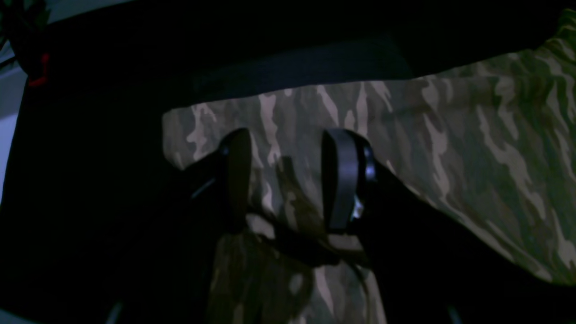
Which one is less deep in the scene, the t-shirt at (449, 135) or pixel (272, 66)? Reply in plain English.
It's the t-shirt at (449, 135).

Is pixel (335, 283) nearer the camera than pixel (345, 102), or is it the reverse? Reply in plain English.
The closer one is pixel (335, 283).

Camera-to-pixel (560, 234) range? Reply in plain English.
Roughly 19.8 cm from the viewpoint.

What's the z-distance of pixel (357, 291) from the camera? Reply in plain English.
Roughly 19.5 cm.

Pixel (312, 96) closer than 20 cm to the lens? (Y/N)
N

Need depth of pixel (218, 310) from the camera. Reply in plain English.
20.0 cm.

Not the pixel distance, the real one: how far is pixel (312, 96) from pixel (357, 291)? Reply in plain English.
Best guess: 18.8 cm.

